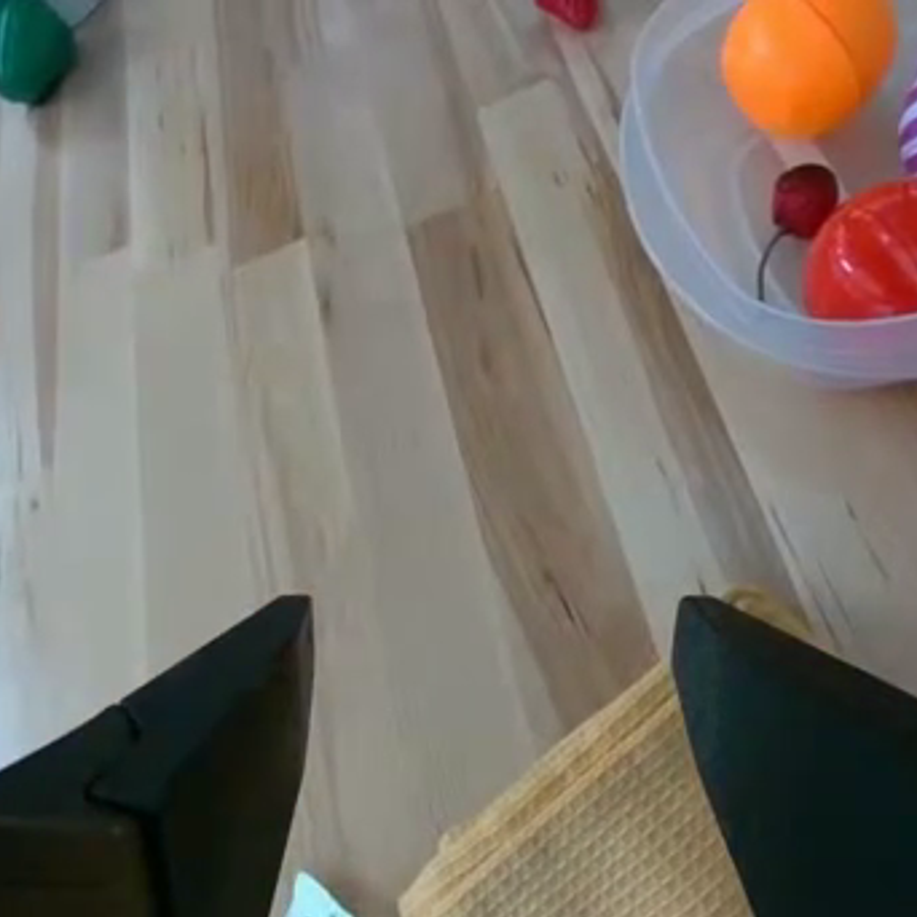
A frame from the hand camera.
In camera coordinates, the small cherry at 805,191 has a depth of 11.4in.
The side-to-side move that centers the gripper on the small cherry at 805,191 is 4.5in to the right.
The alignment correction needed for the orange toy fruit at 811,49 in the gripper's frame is 4.4in to the right and 3.7in up.
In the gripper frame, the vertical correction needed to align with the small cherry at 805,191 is 2.0in up.
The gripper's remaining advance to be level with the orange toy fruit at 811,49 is 8.4in.
